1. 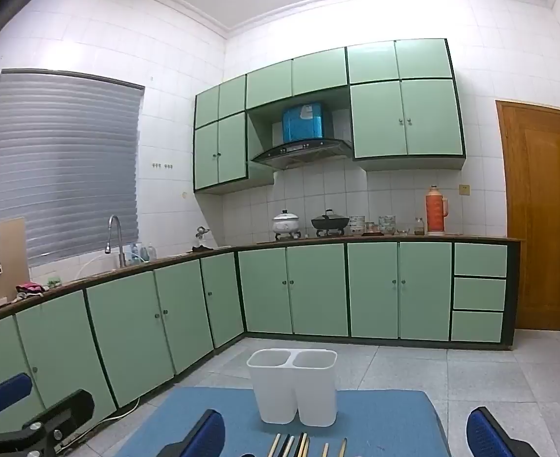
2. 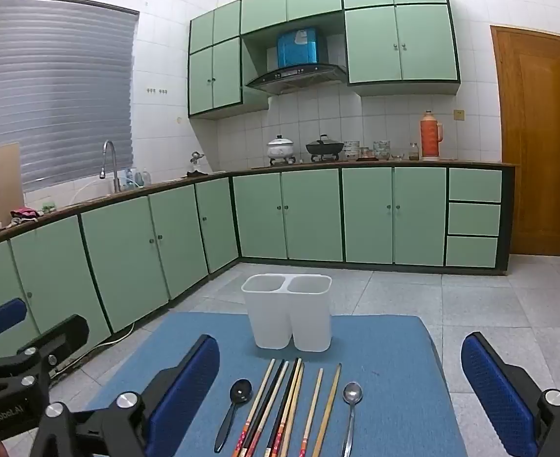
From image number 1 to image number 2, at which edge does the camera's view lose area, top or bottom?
top
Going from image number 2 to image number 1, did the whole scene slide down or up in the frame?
down
